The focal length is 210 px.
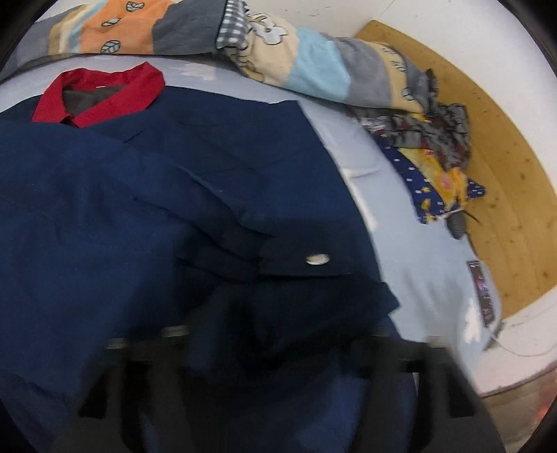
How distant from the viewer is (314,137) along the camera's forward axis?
0.719ft

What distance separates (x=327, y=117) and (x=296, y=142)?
23.3cm

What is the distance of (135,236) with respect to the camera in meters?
0.098

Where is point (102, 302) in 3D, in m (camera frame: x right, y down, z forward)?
(-0.085, 0.033, 0.075)

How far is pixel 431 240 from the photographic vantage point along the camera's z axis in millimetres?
332

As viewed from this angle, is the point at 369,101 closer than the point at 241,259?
No

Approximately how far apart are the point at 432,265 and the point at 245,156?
0.330 metres

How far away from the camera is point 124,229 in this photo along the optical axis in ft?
0.316

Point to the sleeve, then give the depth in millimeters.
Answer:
(216, 195), 137 millimeters

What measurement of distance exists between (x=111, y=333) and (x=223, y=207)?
10.2cm

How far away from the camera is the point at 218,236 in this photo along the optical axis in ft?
0.418

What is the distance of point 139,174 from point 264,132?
0.448 ft

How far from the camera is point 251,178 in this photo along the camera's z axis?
169mm

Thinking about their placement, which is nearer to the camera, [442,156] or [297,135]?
[297,135]

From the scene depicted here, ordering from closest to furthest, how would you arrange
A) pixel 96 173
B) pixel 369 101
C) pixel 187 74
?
pixel 96 173
pixel 187 74
pixel 369 101

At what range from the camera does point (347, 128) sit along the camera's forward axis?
40.1cm

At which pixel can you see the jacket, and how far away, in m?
(104, 215), 0.092 m

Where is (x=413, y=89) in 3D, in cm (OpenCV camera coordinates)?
(34.0, -35.7, 36.3)

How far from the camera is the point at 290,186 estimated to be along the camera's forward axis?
0.178 m
